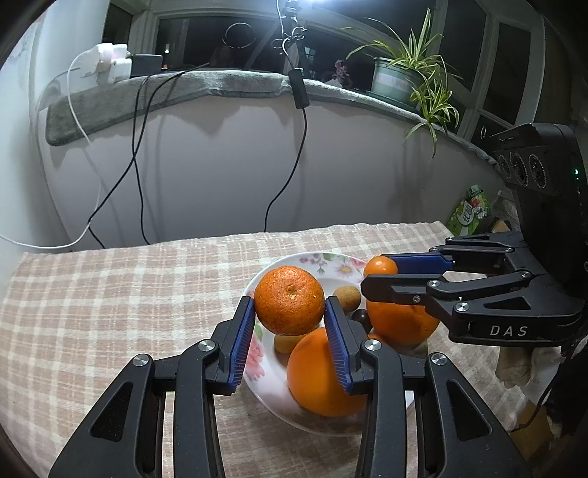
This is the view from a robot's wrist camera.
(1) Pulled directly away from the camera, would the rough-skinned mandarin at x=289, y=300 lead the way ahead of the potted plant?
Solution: No
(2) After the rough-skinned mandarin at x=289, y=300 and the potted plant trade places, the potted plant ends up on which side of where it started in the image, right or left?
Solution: Left
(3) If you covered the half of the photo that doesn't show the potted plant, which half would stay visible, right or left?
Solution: Right
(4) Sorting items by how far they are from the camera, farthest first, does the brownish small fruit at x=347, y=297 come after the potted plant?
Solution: Yes
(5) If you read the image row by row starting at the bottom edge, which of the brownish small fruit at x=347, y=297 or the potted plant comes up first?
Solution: The brownish small fruit
